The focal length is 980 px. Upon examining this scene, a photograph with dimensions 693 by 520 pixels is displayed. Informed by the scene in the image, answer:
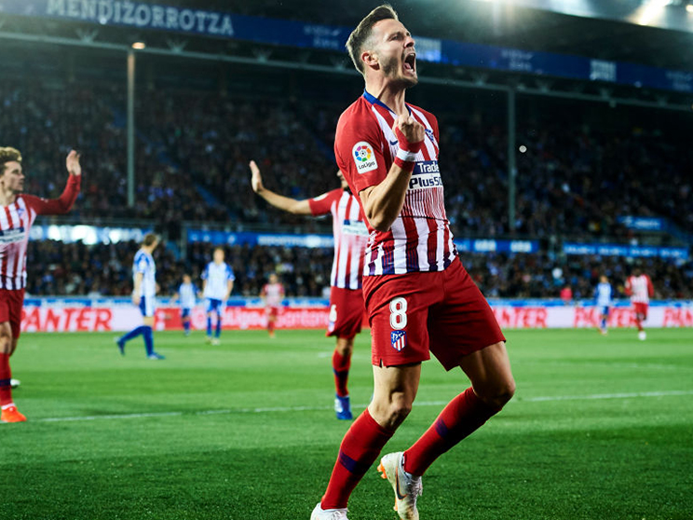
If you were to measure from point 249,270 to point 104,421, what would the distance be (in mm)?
24723

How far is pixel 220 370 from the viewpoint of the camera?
46.8 ft

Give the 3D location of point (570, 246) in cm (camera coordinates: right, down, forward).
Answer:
(893, -54, 3938)

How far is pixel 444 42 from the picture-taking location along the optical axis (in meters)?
38.0

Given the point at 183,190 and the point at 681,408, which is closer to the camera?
the point at 681,408

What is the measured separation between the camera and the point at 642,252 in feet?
134

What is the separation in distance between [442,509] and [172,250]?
28288 mm

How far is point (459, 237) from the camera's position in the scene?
37.1 m

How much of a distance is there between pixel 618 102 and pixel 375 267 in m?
43.2

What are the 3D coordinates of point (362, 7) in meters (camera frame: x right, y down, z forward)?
(0.59, -9.09, 35.54)

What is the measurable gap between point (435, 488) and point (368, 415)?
1.46 meters

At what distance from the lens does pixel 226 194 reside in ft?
121

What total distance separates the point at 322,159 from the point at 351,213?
107 feet

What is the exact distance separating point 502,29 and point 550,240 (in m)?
8.45

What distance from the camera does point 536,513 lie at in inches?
189

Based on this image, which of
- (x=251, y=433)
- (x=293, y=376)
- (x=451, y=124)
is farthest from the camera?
(x=451, y=124)

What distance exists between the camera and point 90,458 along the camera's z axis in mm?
6352

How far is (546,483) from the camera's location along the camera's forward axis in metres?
5.60

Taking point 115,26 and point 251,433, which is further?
point 115,26

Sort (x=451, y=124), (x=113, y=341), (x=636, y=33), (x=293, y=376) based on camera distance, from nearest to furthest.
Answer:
(x=293, y=376) → (x=113, y=341) → (x=636, y=33) → (x=451, y=124)

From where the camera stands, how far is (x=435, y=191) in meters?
4.38

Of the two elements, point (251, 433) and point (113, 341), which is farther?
point (113, 341)

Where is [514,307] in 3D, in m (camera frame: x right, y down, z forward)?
(5.65, 1.58, 33.15)
